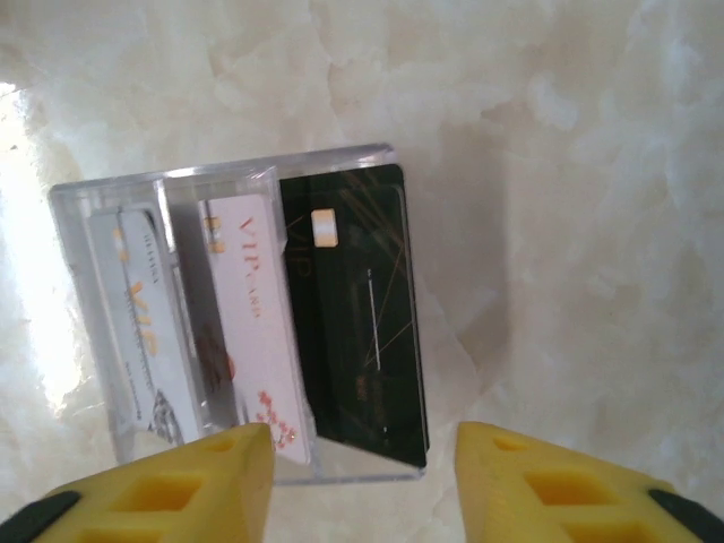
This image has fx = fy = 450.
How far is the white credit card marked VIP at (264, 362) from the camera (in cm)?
14.4
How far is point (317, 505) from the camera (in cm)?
20.8
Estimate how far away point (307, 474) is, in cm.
14.7
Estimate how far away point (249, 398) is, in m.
0.151
